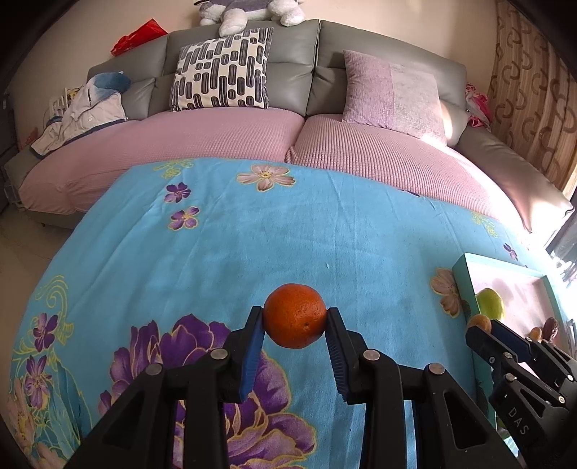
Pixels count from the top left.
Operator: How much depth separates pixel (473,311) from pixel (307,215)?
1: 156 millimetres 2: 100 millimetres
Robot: 2: 100 millimetres
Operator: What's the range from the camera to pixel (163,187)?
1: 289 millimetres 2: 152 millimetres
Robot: 1: 289 millimetres
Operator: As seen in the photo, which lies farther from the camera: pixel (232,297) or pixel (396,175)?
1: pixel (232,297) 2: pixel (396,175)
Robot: 2: pixel (396,175)
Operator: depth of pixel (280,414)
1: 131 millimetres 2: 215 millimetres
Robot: 1: 131 millimetres
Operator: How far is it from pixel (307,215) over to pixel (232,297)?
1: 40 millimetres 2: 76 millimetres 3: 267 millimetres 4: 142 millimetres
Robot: 4: 142 millimetres
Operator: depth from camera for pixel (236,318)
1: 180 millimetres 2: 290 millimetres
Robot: 1: 180 millimetres
